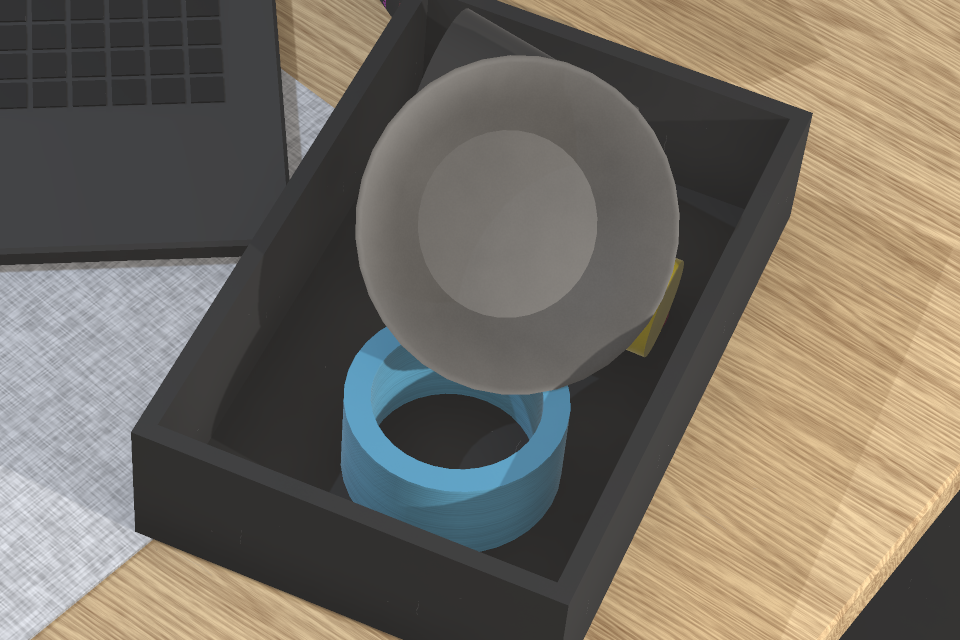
I'd like the distance from the camera to the plate at (517, 224). I need it in m. Answer in a sentence.
=> The camera is separated from the plate at (517, 224) by 1.39 meters.
Depth check: which is nearer the camera, the surface at (929, 195) or the surface at (337, 514)? Answer in a sentence.
=> For the surface at (929, 195) versus the surface at (337, 514), closer to the camera is the surface at (337, 514).
How far back from the lens is the surface at (46, 359), in m? Answer in a sentence.
=> The camera sees the surface at (46, 359) at a depth of 1.44 meters.
Say the depth of the surface at (311, 375). I need it in m. Answer in a sentence.
=> The distance from the camera to the surface at (311, 375) is 1.44 meters.
Tell me how far it is between the surface at (513, 172) and the plate at (517, 224). I need it in m. Answer in a sentence.
=> Between the surface at (513, 172) and the plate at (517, 224), the distance is 0.02 meters.
